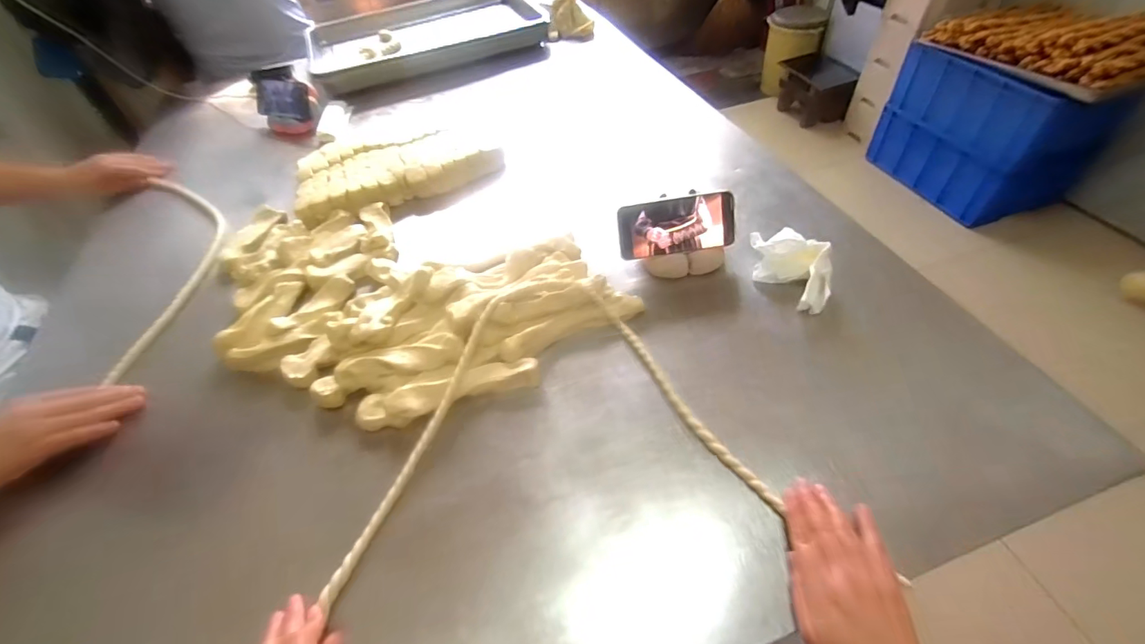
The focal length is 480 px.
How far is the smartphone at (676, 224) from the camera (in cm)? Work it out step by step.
Edge pixels: (618, 232), (735, 216)
Actual span parallel to the image plane ≈ 15.5 cm
Span in the image = √((735 − 618)² + (232 − 216)²) = 118 px
Depth = focal length × actual span / span in the image = 480 × 15.5 / 118 = 63.1 cm
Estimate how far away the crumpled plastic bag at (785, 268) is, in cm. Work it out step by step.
Edge pixels: (797, 232), (797, 311)
Actual span parallel to the image plane ≈ 9.9 cm
Span in the image = 311 − 232 = 79 px
Depth = focal length × actual span / span in the image = 480 × 9.9 / 79 = 60.2 cm
